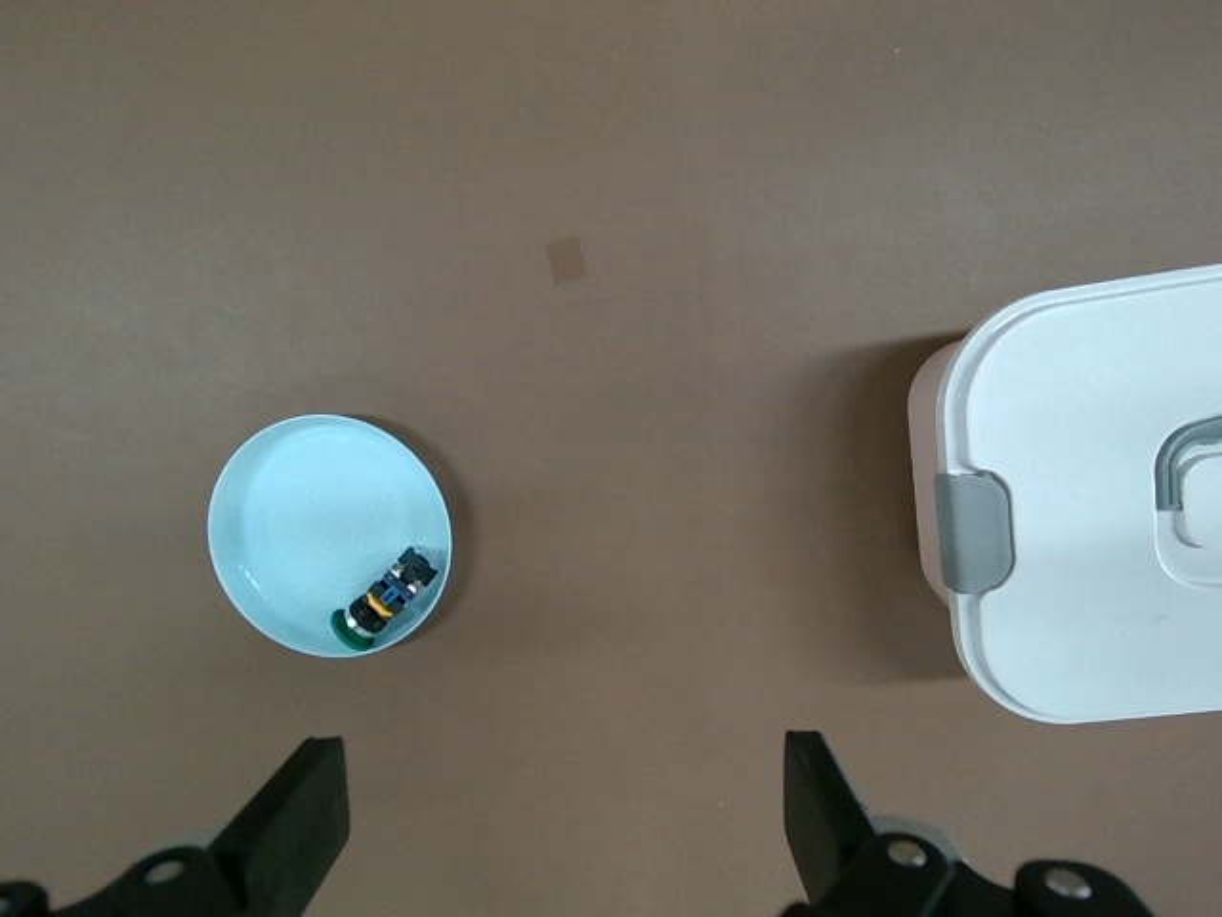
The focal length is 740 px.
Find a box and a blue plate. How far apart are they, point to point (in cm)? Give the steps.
Box: pixel (1087, 440), depth ≈ 37.7 cm
Blue plate: pixel (306, 526), depth ≈ 56.4 cm
Offset in the image plane ≈ 48.3 cm
Depth offset = 56.4 − 37.7 = 18.7 cm
Straight-line distance = √(offset in the image plane² + depth offset²) = √(48.3² + 18.7²) = 51.8 cm
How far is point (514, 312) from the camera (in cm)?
53.6
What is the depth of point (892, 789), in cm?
56.9
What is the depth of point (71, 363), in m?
0.56
